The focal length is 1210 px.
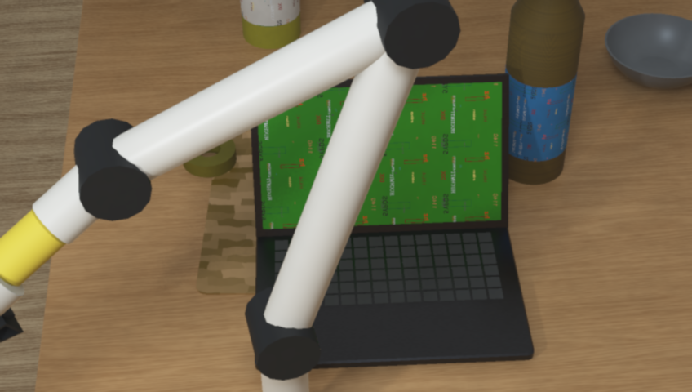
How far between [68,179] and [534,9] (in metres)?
0.63

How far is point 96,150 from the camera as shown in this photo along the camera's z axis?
39.64 inches

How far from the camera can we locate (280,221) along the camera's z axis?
4.818ft

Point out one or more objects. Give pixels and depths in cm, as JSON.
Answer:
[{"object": "laptop", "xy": [408, 229], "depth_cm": 147.8}, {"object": "bowl", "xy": [652, 49], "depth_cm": 177.6}]

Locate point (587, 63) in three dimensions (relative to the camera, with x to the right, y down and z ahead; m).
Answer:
(0.354, -0.194, 1.764)

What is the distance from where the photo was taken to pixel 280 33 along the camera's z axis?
1.78 meters

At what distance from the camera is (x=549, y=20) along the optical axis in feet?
4.61

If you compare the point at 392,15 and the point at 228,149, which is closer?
the point at 392,15

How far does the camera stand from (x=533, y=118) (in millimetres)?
1492

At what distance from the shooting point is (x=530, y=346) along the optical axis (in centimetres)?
133.7

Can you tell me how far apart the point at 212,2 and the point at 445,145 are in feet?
1.98

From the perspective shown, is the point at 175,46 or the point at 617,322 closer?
the point at 617,322

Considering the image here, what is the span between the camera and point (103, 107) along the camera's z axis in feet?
5.56

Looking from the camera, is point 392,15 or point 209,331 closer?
point 392,15

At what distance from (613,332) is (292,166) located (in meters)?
0.42

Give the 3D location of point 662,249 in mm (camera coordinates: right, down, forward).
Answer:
(385, 65, 1471)

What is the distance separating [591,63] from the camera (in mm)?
1764

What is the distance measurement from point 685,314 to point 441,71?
54.4 centimetres
